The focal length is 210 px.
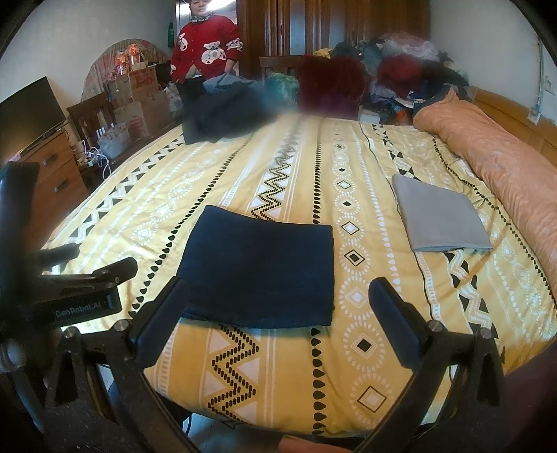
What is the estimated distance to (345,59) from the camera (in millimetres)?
1223

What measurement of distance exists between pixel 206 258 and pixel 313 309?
0.744 ft

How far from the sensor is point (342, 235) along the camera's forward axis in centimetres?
51.0

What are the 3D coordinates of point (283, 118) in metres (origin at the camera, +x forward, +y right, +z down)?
(1.251, 0.055, -0.662)

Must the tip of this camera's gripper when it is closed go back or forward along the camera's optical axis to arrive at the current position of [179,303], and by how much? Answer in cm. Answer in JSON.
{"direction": "back", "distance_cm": 3.4}

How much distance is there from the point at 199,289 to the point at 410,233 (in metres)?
0.529

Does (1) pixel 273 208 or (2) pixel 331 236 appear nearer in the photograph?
(2) pixel 331 236

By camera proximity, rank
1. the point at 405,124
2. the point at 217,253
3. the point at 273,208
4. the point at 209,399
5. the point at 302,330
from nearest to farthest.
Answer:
the point at 209,399
the point at 302,330
the point at 217,253
the point at 273,208
the point at 405,124

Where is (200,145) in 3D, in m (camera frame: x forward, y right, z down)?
(0.905, -0.344, -0.354)

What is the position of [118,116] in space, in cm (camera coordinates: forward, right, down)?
(133.5, -137.6, -93.4)

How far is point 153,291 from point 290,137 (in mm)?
883

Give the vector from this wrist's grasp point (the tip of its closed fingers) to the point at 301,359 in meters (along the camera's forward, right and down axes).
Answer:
(0.165, 0.042, 0.184)

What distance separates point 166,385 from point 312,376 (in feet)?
0.782

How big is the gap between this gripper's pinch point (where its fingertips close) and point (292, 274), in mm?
263

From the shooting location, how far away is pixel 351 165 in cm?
77.1

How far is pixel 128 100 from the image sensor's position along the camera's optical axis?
129.1 cm

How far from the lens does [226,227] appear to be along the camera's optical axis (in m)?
0.474

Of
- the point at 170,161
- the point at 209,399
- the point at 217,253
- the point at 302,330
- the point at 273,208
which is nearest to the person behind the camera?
the point at 209,399

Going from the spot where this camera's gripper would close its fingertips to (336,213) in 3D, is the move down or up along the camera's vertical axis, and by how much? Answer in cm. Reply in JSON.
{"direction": "up", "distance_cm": 6.1}

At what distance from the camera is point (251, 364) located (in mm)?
285

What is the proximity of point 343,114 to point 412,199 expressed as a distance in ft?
3.920

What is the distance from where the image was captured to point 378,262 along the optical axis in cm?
44.4

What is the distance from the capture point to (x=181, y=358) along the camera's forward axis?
0.916ft

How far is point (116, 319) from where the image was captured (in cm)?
30.0

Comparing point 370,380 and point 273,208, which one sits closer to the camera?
point 370,380

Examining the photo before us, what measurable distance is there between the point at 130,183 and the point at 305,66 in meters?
1.500
